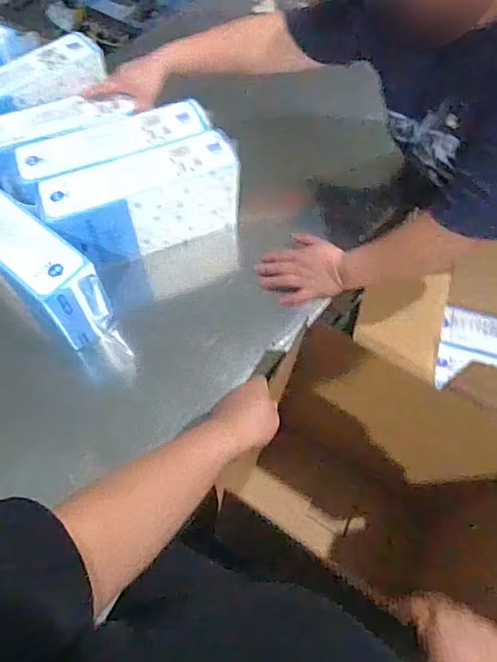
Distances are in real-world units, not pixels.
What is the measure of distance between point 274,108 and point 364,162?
0.220 m

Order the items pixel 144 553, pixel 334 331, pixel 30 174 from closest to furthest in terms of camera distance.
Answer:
pixel 144 553, pixel 30 174, pixel 334 331

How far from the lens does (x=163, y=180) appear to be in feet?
2.363

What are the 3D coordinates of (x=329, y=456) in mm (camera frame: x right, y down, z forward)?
(156, 243, 983)

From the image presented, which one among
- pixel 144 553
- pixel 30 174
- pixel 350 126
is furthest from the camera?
pixel 350 126

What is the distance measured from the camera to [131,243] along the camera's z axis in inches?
31.22

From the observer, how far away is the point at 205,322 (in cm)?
77.8

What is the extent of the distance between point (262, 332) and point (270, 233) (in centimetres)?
39.7

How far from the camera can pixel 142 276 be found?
869mm

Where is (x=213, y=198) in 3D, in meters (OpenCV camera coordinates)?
(-0.057, -0.220, 0.776)

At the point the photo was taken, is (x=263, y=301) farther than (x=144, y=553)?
Yes

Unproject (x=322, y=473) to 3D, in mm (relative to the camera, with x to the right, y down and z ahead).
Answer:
(143, 273, 980)

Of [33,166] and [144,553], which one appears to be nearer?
[144,553]

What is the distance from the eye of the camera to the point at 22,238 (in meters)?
0.652

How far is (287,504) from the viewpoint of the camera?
0.967 m

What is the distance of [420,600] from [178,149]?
2.163 feet

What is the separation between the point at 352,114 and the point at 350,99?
0.093ft

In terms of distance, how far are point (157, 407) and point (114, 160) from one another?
15.55 inches

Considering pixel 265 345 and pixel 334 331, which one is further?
pixel 334 331

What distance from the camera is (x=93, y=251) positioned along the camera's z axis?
0.771 meters

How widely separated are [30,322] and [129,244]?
0.756ft

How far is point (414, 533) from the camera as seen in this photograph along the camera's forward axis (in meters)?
0.944

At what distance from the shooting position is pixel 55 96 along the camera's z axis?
2.713 ft
